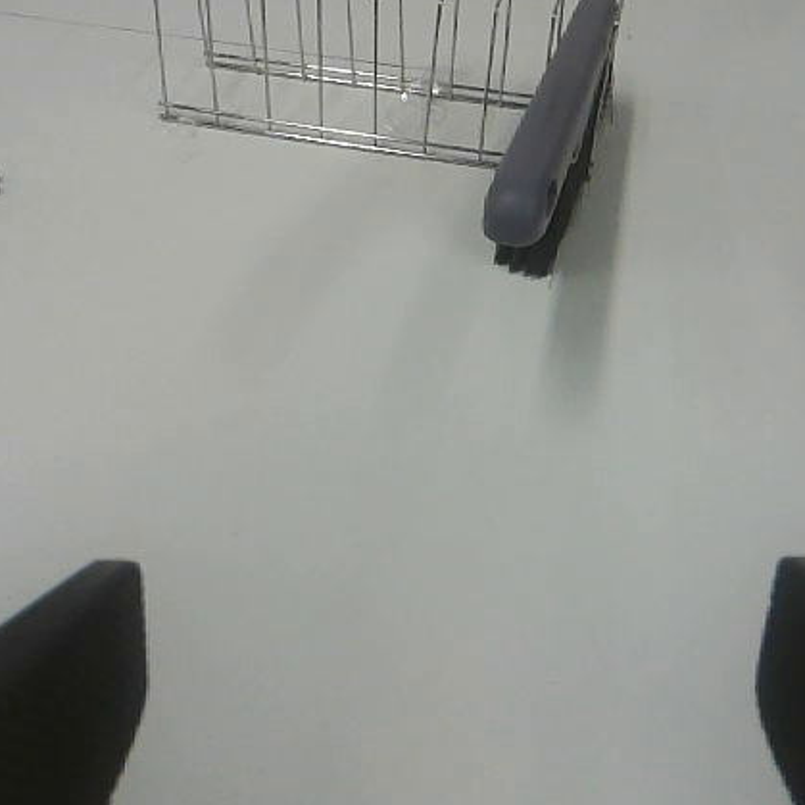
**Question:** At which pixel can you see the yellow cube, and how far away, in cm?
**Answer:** I don't see a yellow cube.

